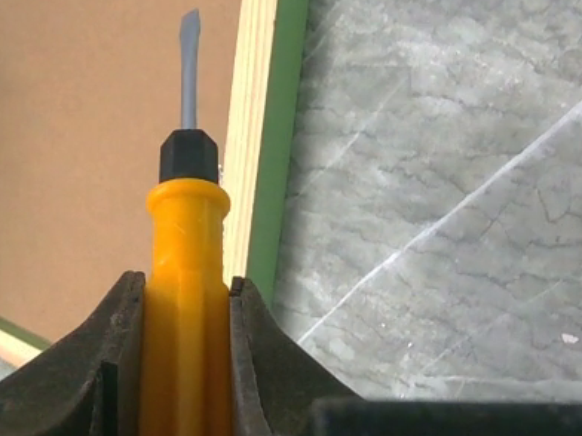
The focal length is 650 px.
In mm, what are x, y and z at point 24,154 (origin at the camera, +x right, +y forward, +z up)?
(-133, 307, 31)

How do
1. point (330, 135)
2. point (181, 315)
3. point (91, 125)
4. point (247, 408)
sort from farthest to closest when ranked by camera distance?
point (91, 125), point (330, 135), point (181, 315), point (247, 408)

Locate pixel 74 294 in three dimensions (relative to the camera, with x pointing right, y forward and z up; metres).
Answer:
(-0.102, 0.293, -0.036)

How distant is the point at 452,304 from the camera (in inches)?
8.32

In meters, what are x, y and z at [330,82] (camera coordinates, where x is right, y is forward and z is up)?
(0.013, 0.228, 0.048)

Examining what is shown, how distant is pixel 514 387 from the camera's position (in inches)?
8.00

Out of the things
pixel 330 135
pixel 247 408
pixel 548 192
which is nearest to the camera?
pixel 247 408

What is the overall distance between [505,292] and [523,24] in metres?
0.079

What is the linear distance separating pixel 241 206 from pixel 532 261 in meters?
0.095

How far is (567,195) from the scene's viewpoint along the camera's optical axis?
19.2cm

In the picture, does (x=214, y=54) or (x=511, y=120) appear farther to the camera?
(x=214, y=54)

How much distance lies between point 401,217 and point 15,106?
204mm

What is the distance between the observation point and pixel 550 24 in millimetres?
190

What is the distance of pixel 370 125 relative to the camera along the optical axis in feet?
0.726

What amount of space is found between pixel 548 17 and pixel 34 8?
225mm

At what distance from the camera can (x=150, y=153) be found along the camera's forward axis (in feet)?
0.854

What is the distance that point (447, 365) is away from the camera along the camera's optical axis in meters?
0.213

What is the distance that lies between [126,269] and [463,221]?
0.142m

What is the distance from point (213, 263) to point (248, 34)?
4.42 inches

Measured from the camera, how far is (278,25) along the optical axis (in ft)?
0.714

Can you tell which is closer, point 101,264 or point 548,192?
point 548,192

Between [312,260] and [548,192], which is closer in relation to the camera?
[548,192]

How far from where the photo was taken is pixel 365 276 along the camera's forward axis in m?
0.226
